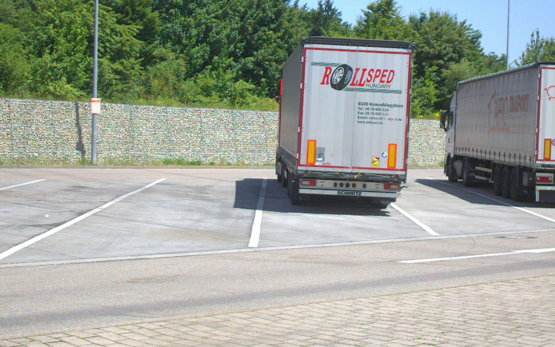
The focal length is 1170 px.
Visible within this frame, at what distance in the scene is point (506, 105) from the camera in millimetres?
37833

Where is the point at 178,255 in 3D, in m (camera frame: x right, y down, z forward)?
(-1.49, 1.22, 17.47)

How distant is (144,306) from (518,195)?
86.4 feet

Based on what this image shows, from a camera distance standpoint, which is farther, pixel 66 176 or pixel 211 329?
pixel 66 176

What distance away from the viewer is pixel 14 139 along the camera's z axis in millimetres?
45837

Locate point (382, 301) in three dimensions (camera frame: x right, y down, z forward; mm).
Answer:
(977, 1185, 10854)

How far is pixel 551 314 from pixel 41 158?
125 feet

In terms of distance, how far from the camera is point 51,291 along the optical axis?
1247 cm

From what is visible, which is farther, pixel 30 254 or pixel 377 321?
pixel 30 254

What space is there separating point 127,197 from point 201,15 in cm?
3008

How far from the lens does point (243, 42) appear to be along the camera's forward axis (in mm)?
58559

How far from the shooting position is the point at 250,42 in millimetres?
58729

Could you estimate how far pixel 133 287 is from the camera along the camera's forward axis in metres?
13.0

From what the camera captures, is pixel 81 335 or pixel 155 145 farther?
pixel 155 145

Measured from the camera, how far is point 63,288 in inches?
501

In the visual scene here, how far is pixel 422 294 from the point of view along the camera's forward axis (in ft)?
37.1

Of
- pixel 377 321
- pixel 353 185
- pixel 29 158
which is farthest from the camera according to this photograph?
pixel 29 158

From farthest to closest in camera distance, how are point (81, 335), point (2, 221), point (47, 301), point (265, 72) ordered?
point (265, 72), point (2, 221), point (47, 301), point (81, 335)

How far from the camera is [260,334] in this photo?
894cm

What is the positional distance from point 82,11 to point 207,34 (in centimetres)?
715

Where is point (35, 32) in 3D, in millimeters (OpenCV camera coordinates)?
(-10787, -6262, 52002)

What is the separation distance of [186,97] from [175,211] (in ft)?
100

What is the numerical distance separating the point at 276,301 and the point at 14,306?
2557 mm
